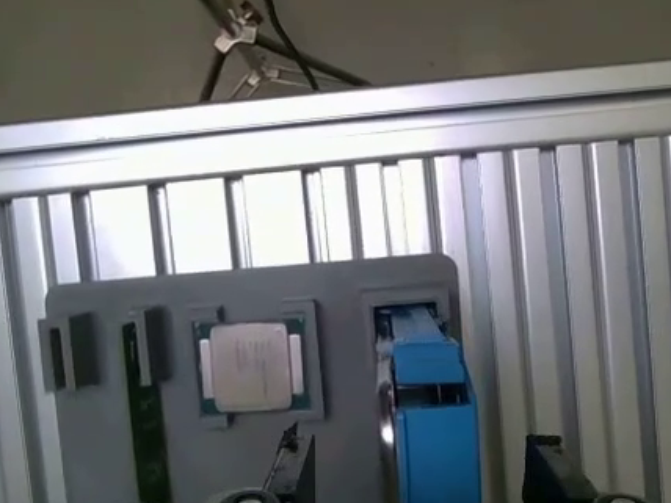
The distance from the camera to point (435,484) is 15.2 cm.
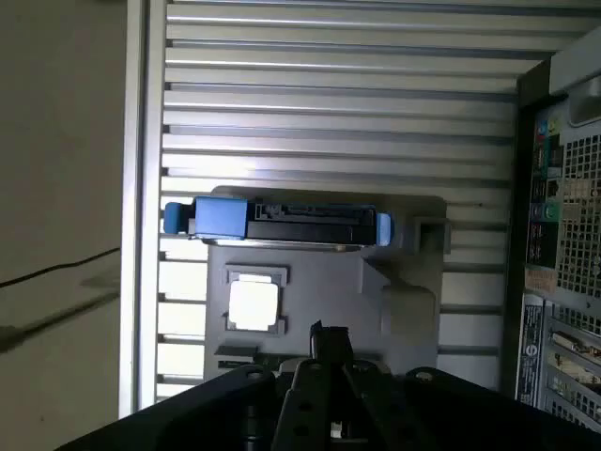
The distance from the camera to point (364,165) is 34.1 cm.
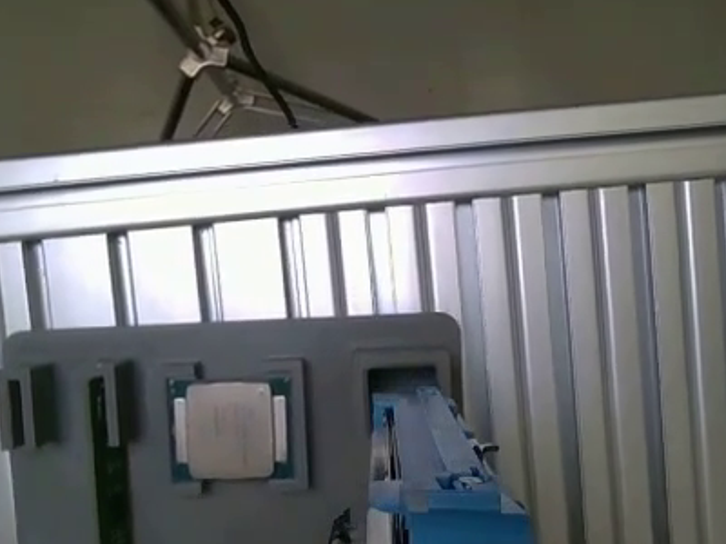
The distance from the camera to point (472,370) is 32.6 cm.
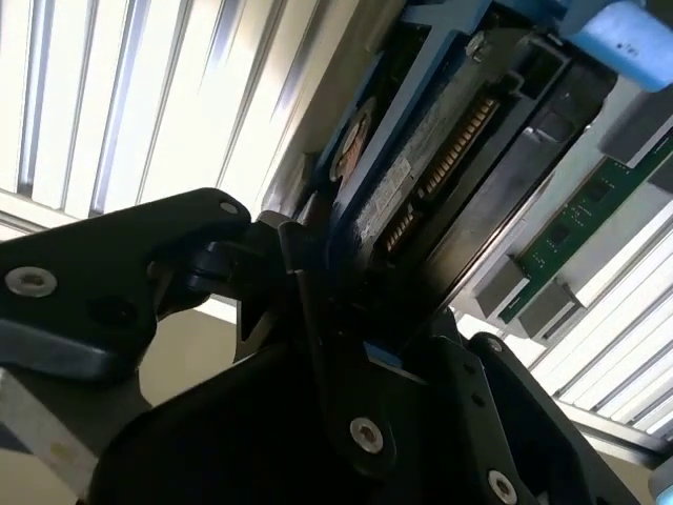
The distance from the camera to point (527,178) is 7.7 cm.
